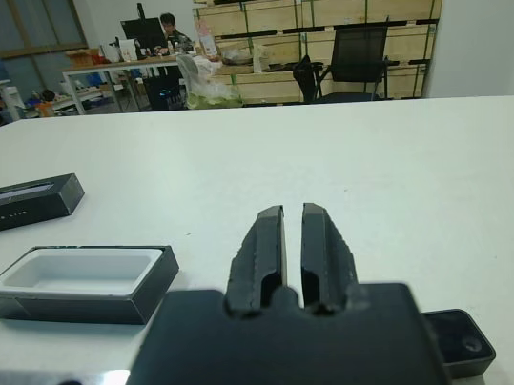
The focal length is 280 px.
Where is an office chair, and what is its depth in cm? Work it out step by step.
Location: (357, 59)
Edges: (295, 67), (387, 63)
Apparent size = √((387 − 295)² + (67 − 63)²) = 92 px
True size ≈ 65.9 cm
Distance = focal length × true size / apparent size = 280 × 65.9 / 92 = 200.6 cm
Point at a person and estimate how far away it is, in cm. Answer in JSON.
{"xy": [170, 25], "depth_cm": 346.3}
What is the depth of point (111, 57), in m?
3.19
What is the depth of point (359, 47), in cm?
208.3
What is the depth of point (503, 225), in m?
0.22
